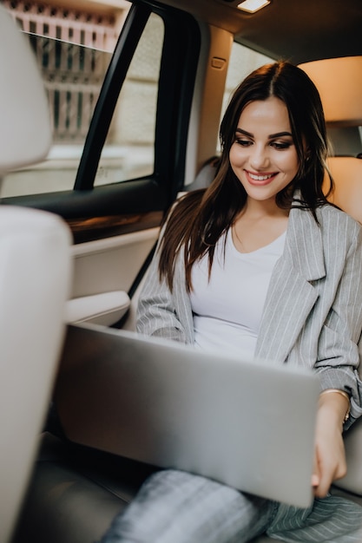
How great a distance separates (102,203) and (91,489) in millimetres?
1074

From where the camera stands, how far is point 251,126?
1351mm

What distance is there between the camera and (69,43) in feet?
9.09

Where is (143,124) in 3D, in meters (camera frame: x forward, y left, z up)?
(4.14, 0.26, 1.03)

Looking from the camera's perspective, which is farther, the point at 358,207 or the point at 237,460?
the point at 358,207

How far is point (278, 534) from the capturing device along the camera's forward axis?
3.29 ft

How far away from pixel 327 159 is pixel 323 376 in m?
0.59

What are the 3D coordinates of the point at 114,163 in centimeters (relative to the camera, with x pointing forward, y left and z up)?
(338, 38, 62)

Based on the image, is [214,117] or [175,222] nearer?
[175,222]

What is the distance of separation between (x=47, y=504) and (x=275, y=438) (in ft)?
1.54

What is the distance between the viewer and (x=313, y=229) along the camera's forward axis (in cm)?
133

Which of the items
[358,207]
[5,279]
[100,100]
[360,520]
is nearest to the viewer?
[5,279]

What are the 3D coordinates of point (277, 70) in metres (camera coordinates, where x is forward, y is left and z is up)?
(1.36, -0.22, 0.46)

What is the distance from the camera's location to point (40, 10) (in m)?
3.09

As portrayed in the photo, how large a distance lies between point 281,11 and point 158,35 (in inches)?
20.8

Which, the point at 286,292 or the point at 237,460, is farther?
the point at 286,292

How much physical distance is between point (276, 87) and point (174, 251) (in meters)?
0.46

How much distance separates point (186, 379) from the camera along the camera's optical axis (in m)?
0.80

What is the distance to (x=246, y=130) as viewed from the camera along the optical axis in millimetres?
1357

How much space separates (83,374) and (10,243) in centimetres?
33

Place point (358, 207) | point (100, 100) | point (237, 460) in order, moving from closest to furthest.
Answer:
1. point (237, 460)
2. point (358, 207)
3. point (100, 100)

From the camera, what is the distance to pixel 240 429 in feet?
2.59

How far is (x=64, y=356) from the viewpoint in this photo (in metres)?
0.90
